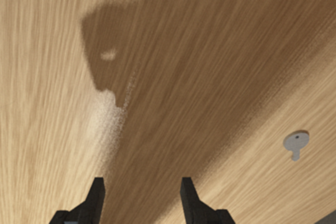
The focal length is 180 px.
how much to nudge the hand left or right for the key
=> 173 mm right.
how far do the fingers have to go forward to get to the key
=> About 61 mm.
